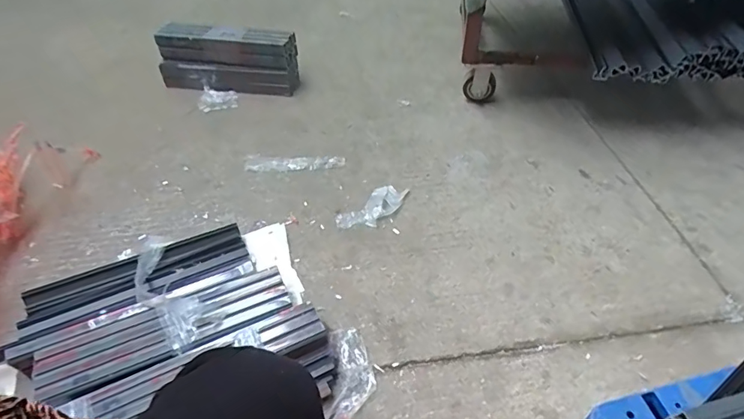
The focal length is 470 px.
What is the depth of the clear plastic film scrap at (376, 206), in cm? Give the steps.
Opposite edges: (348, 228), (405, 189)
Real size ≈ 16.7 cm
Size in pixels = √((405 - 348)² + (228 - 189)²) = 69 px
Distance from the camera = focal length × real size / size in pixels = 470 × 16.7 / 69 = 113.8 cm
